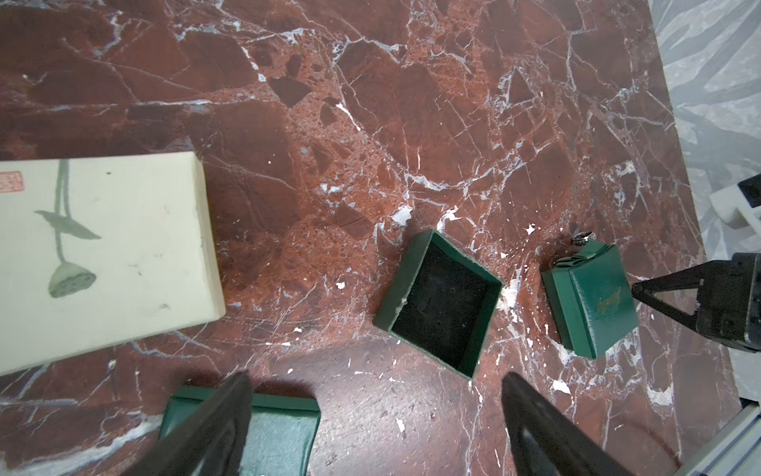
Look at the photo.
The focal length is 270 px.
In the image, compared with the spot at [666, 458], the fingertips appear higher.
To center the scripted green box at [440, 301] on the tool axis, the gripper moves 50 mm to the right and 56 mm down.
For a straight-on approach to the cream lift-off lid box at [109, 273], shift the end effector 129 mm to the left and 16 mm up.
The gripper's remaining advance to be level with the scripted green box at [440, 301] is 111 mm.
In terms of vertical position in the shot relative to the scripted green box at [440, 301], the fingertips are further down.
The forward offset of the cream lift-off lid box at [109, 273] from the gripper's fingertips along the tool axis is 44 mm.
